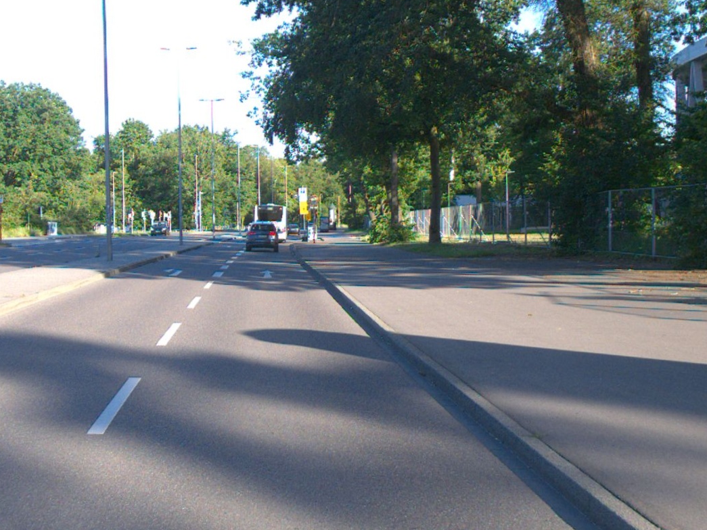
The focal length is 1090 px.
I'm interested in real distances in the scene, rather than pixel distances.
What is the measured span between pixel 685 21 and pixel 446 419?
3565 cm

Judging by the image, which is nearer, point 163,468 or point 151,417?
point 163,468

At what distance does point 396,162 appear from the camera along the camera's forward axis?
6252cm

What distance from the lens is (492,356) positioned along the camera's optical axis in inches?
467

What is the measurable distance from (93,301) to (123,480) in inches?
585

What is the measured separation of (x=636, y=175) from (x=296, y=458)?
1168 inches

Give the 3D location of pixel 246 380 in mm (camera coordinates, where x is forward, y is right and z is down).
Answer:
(10808, -1058, 1091)

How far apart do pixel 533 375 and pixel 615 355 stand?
1616 mm

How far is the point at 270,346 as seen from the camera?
13.9 meters

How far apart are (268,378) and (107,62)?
30.8 m

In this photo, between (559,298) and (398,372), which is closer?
(398,372)

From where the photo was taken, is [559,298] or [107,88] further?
[107,88]

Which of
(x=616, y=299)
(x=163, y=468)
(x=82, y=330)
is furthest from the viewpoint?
(x=616, y=299)

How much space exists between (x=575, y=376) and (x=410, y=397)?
155cm

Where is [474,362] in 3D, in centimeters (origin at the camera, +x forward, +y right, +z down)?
(1145, 124, 95)

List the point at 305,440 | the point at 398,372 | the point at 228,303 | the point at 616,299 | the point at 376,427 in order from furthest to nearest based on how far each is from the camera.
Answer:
the point at 228,303 > the point at 616,299 > the point at 398,372 > the point at 376,427 > the point at 305,440

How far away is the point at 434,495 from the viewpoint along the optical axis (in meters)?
6.43

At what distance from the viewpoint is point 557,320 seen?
1566 cm

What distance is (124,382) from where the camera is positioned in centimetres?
1065

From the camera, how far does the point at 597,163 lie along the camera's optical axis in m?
34.8

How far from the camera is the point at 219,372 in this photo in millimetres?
11354

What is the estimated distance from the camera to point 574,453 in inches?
283

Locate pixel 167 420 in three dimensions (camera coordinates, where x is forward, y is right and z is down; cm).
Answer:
(866, -148, 119)
